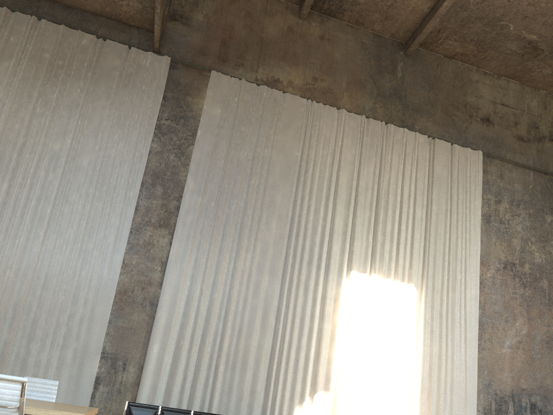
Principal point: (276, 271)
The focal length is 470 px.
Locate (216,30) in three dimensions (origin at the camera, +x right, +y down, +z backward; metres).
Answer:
(-1.53, -6.11, -12.02)

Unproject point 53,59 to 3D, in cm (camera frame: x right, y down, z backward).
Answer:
(-496, -472, -1054)

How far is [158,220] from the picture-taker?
1049cm

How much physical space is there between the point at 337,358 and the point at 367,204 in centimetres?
390

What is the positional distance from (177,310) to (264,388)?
2462 millimetres

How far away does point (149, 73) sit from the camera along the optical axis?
36.4 ft

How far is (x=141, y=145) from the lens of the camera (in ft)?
34.8

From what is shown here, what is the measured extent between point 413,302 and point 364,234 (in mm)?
2037

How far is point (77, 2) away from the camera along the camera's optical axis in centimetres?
1097

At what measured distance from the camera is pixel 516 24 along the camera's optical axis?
12.5m

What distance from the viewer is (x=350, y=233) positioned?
38.0 ft

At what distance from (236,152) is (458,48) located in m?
7.46

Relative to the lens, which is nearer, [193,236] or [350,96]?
[193,236]

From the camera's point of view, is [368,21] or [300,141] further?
[368,21]

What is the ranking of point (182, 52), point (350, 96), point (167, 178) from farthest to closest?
point (350, 96), point (182, 52), point (167, 178)

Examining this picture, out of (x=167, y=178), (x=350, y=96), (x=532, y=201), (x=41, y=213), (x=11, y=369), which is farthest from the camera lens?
(x=532, y=201)

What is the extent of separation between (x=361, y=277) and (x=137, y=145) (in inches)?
234

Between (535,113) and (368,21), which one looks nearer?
(368,21)

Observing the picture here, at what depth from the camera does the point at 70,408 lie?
526 centimetres

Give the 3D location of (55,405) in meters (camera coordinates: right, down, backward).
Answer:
(-2.54, 1.53, -5.46)

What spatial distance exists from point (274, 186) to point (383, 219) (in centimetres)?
289

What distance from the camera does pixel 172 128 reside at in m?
11.1

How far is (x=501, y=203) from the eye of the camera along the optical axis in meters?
13.2
